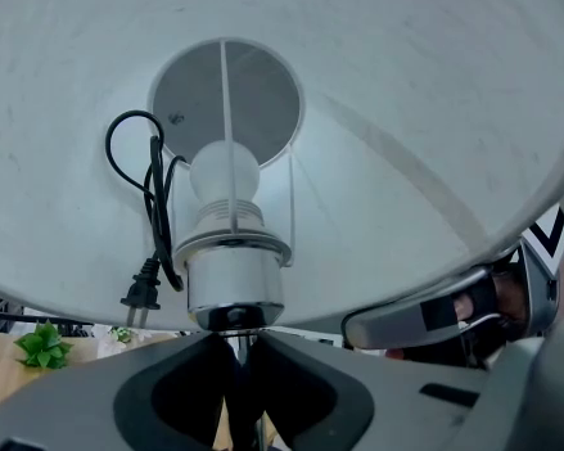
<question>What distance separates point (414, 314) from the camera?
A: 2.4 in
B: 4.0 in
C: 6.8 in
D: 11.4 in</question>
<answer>B</answer>
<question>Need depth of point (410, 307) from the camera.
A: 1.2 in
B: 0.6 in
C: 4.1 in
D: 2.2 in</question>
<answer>C</answer>
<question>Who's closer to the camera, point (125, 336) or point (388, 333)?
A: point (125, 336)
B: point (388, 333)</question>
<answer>B</answer>
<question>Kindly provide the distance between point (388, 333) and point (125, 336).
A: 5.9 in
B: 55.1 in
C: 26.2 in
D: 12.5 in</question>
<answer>C</answer>
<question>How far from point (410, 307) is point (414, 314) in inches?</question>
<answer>0.2 in</answer>
